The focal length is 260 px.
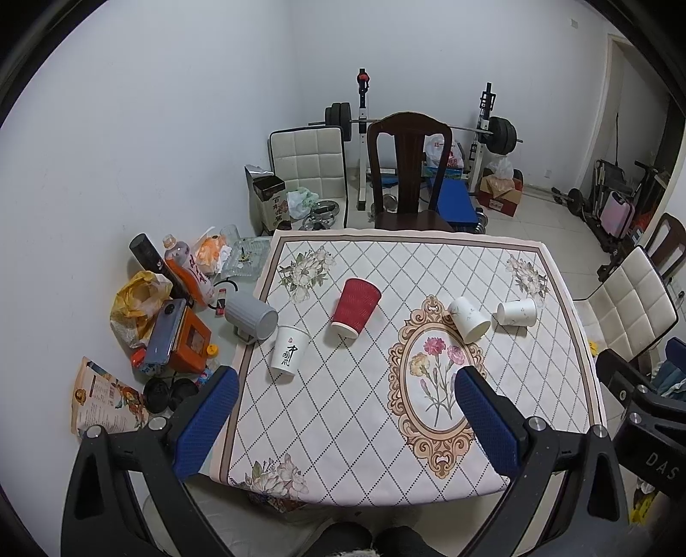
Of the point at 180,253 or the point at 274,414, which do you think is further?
the point at 180,253

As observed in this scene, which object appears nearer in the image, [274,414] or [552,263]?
[274,414]

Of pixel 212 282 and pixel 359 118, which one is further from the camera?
pixel 359 118

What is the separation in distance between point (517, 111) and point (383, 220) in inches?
74.22

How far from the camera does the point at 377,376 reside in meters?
0.51

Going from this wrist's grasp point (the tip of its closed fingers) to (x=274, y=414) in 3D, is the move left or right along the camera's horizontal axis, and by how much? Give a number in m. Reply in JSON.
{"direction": "left", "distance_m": 0.140}

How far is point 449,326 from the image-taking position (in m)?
0.57

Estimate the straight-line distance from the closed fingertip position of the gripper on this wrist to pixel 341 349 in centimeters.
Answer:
43.7

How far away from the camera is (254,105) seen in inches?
39.42

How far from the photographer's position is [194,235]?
0.75 m

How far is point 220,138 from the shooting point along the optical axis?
80.5cm

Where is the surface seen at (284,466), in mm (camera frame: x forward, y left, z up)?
(406, 113, -334)

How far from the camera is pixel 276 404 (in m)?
0.49

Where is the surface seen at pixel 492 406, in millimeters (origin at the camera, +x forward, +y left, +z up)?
(82, -56, -45)

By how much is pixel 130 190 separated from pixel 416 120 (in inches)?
46.31

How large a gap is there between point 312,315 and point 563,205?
320.5 centimetres

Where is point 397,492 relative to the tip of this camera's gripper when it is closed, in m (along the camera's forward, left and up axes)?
(0.233, -0.095, -0.332)

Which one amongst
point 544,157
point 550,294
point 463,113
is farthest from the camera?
point 544,157

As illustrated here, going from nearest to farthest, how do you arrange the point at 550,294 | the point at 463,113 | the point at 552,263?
the point at 550,294 → the point at 552,263 → the point at 463,113

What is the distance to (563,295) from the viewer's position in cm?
58.6

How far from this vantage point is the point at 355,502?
360mm

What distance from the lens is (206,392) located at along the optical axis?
9.0cm

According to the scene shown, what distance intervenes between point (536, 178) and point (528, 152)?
36.8 centimetres

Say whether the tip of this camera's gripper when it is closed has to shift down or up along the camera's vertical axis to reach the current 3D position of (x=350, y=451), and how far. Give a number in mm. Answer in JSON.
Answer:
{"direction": "down", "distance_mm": 265}

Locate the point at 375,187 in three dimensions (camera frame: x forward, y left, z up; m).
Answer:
(1.269, -0.159, 0.524)

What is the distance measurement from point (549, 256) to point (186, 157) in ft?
4.02
